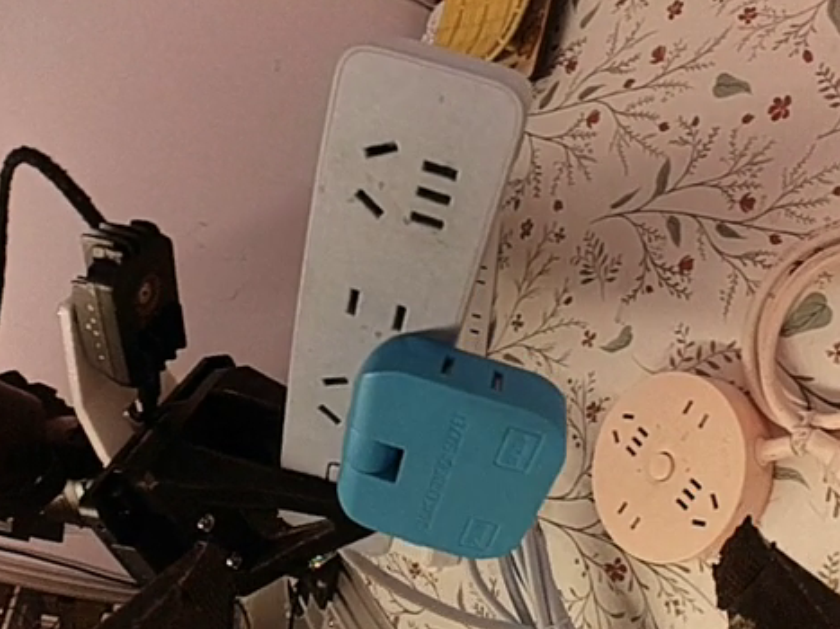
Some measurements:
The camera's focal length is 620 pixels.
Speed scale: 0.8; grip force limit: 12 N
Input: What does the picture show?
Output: A white power strip, a blue plug adapter and a round pink socket unit with a cord are seen near a floral-patterned cloth, with dark gripper parts at the edges.
Input: How far back from the lens is the plug @ (x=450, y=451) in millimetres? No need to be exact. Just the number.
Output: 148
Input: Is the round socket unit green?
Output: No, it's pale pink.
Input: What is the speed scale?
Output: The speed scale is 0.8.
Input: Let's figure out how wide the plug @ (x=450, y=451) is. (Unit: millimetres) No need to be exact. Just the number.
Output: 54
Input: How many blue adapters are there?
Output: There is one blue adapter.
